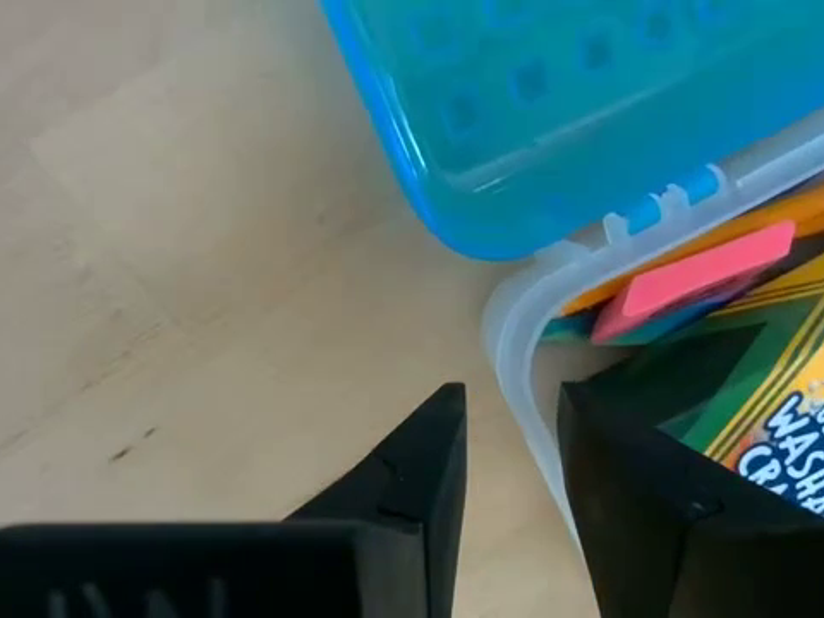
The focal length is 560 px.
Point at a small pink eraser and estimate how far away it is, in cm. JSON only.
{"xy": [675, 284], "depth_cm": 12.0}
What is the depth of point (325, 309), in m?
0.12
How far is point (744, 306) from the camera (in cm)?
13.3
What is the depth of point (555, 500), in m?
0.15
